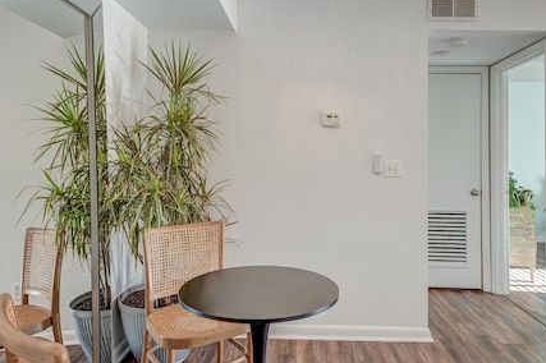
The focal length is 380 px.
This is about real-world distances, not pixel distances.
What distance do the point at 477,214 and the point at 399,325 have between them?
1561 mm

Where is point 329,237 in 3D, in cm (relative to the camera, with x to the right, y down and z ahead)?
(39, 38, 265)

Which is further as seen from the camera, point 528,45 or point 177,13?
point 528,45

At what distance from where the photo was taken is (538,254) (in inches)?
196

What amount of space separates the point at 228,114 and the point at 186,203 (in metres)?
0.75

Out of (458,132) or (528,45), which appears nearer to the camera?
(528,45)

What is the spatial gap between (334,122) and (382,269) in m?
1.06

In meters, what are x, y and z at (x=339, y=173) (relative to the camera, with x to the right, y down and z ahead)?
(0.46, -0.06, 2.63)

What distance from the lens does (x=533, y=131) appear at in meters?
4.92

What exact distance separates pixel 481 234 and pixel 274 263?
2.14m

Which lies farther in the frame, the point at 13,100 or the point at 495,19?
the point at 495,19

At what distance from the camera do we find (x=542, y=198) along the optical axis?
4999mm

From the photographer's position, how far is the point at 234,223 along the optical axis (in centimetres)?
265

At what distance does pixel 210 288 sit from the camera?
5.00ft

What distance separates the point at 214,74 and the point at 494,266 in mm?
3022

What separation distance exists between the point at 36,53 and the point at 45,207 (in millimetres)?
622

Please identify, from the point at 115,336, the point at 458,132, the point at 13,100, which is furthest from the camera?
the point at 458,132

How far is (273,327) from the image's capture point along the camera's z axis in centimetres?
262

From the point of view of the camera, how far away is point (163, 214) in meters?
2.13

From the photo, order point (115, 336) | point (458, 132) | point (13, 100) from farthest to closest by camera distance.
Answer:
point (458, 132), point (115, 336), point (13, 100)

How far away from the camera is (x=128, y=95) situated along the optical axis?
8.04ft

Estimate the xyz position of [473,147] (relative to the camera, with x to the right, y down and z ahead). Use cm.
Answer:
(190, -32, 356)

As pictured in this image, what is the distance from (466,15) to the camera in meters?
2.55
